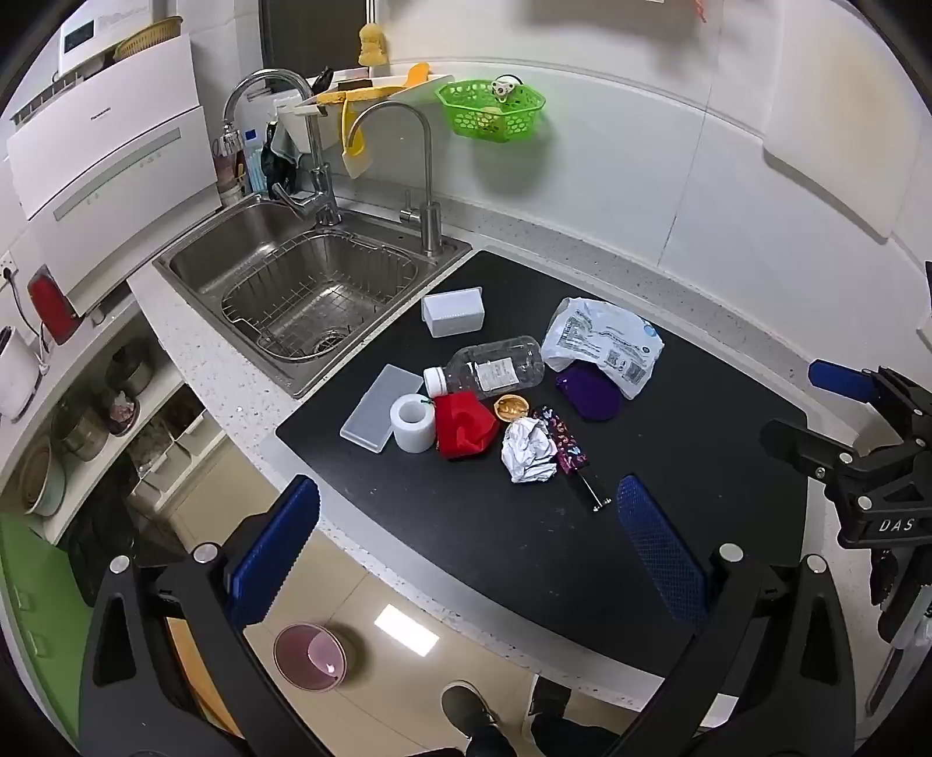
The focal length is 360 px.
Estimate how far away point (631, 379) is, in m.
0.383
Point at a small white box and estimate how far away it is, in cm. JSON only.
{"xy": [448, 314], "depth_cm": 43.4}
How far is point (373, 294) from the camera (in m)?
0.699
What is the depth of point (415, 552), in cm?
29.7
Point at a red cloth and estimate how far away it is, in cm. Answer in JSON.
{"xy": [467, 427], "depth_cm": 33.5}
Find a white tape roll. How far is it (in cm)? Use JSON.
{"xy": [412, 411], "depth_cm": 34.9}
